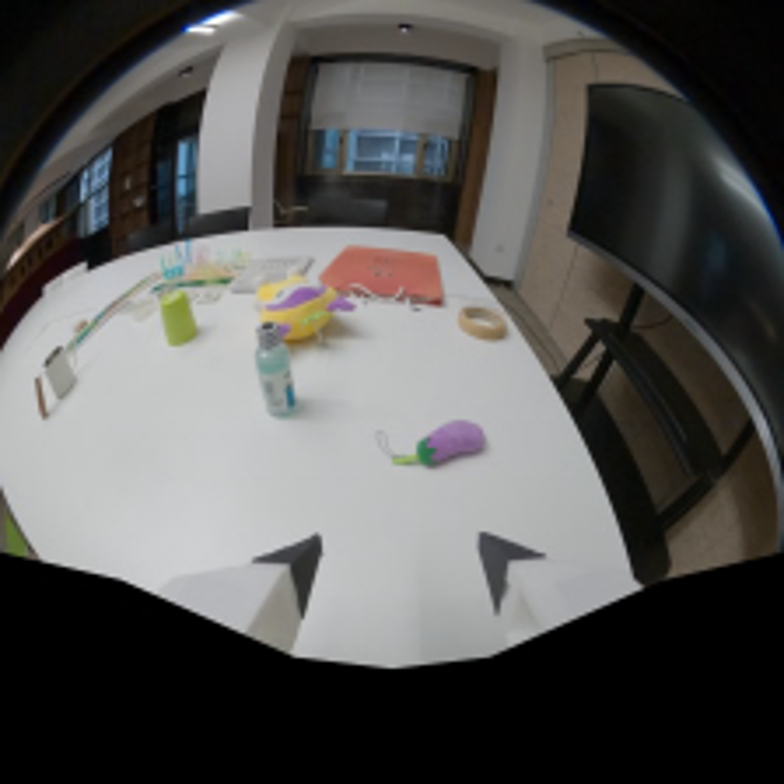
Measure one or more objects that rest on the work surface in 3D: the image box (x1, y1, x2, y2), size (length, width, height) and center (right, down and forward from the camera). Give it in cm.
1. purple eggplant toy: [392, 420, 486, 466]; [10.7, 3.4, 3.3]; [5.6, 6.2, 33.9] cm

